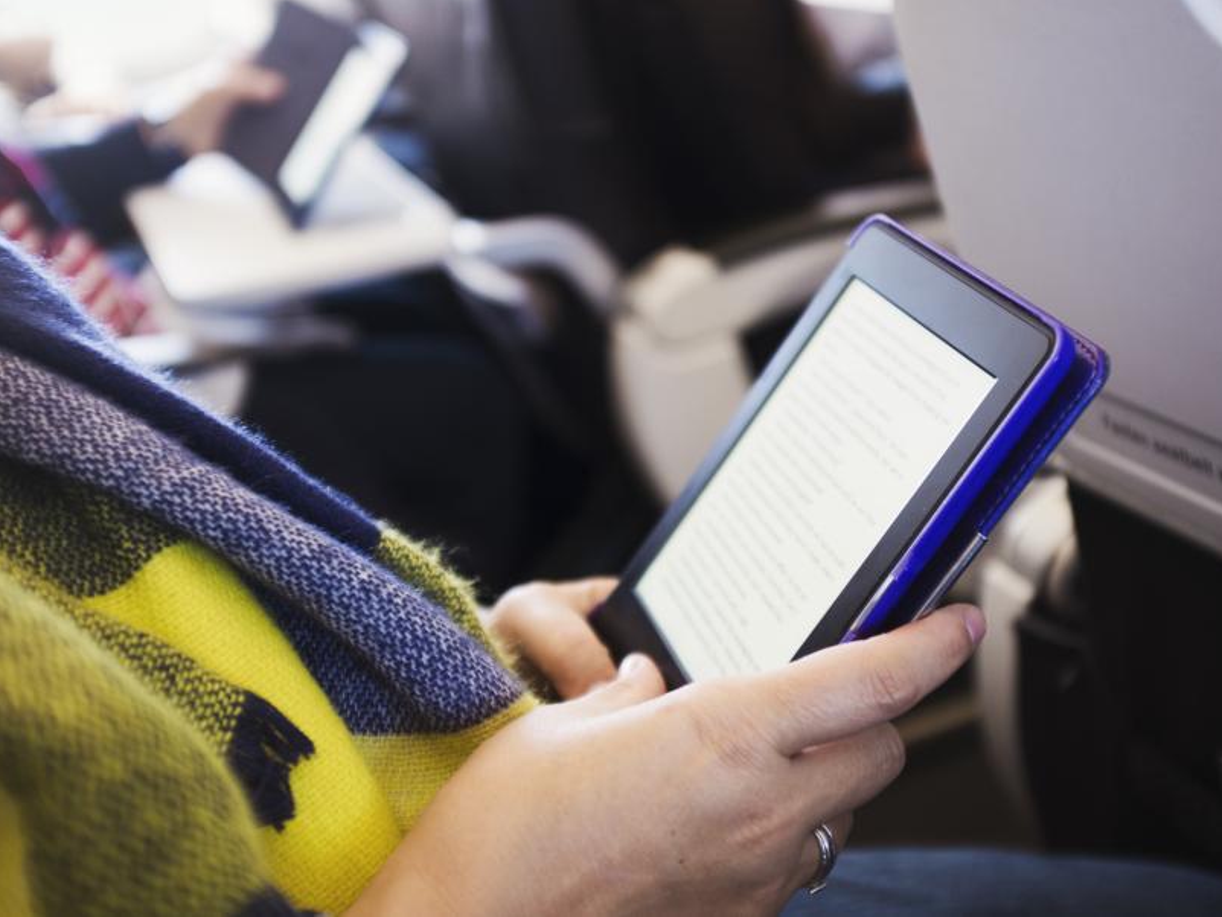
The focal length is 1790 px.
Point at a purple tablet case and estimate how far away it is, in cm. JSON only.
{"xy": [989, 462], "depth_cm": 56.1}
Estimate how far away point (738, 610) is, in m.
0.657
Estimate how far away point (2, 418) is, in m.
0.562
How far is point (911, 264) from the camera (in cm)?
63.3
